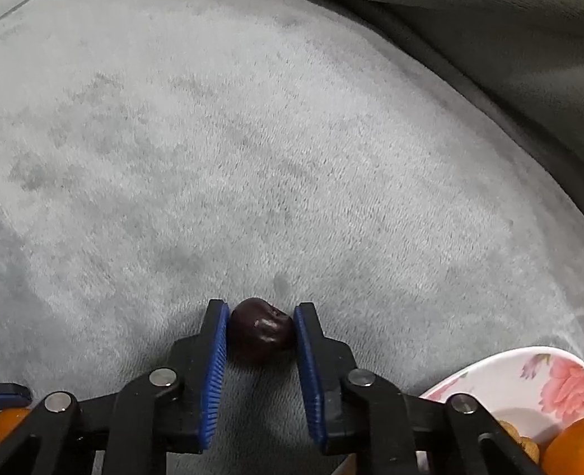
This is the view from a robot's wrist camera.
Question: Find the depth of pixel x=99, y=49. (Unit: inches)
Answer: The camera is 6.7 inches from pixel x=99, y=49.

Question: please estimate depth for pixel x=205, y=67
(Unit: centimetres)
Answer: 16.9 centimetres.

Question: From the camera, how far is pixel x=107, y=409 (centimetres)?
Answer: The camera is 6.8 centimetres from pixel x=107, y=409.

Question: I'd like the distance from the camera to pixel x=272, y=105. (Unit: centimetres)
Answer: It's 16.4 centimetres away.

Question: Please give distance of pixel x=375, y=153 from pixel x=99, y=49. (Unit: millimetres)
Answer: approx 179 millimetres

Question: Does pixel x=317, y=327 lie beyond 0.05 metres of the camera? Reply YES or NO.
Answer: YES.

